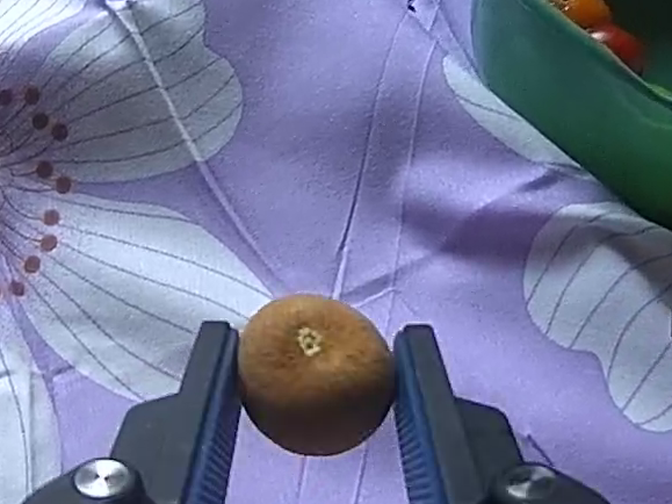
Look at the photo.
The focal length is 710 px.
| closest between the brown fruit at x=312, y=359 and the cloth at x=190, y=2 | brown fruit |
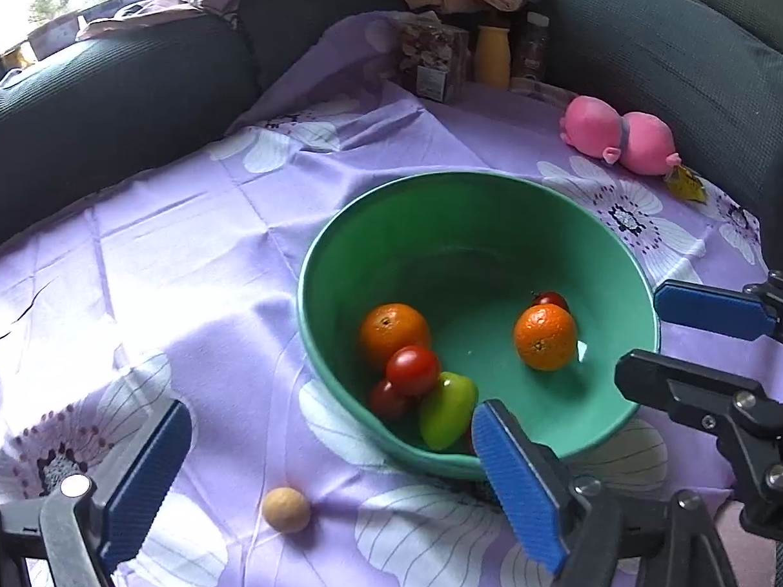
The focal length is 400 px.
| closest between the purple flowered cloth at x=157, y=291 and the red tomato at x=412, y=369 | red tomato |
